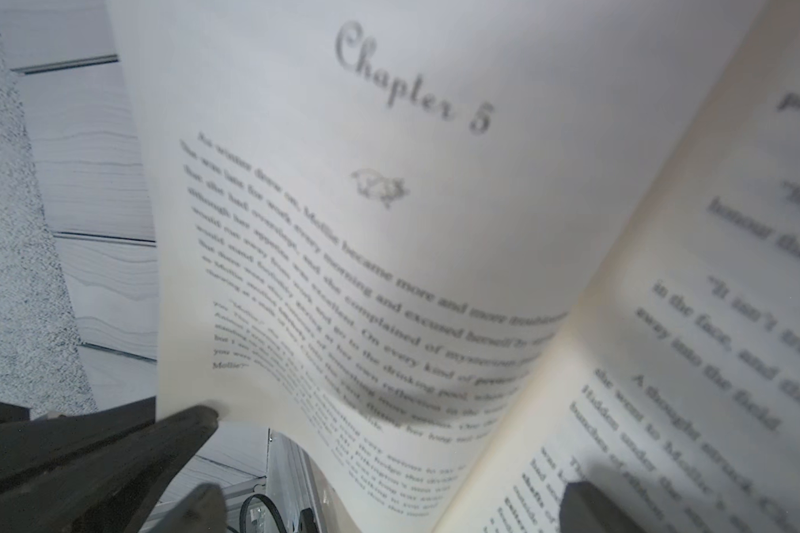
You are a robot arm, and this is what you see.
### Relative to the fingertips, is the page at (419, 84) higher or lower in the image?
In the image, the page at (419, 84) appears higher than the fingertips.

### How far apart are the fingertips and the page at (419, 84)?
The distance separating the page at (419, 84) from the fingertips is 8.4cm.

